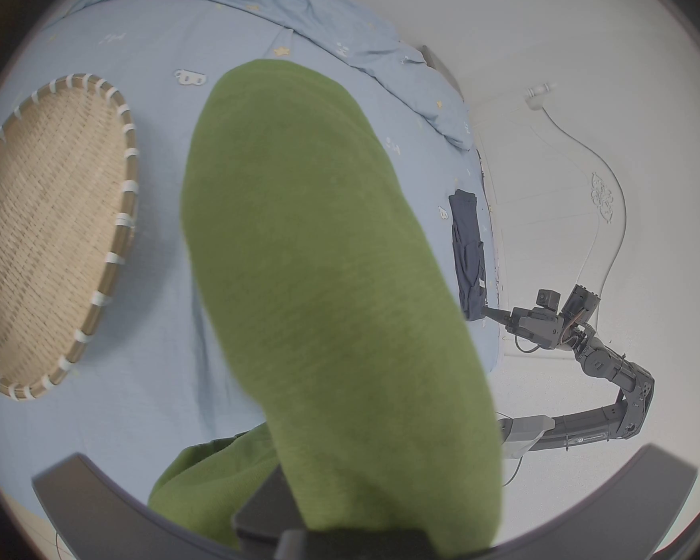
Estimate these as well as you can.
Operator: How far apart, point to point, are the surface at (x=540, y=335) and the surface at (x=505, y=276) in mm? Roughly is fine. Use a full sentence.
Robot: Taking depth into account, the surface at (x=540, y=335) and the surface at (x=505, y=276) are 780 mm apart.
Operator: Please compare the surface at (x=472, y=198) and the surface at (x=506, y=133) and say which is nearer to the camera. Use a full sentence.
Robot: Of the two, the surface at (x=472, y=198) and the surface at (x=506, y=133), the one nearest the camera is the surface at (x=472, y=198).
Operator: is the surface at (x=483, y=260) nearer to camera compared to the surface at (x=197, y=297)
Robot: No.
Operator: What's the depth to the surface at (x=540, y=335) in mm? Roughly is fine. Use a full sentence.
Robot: The distance from the camera to the surface at (x=540, y=335) is 214 mm.
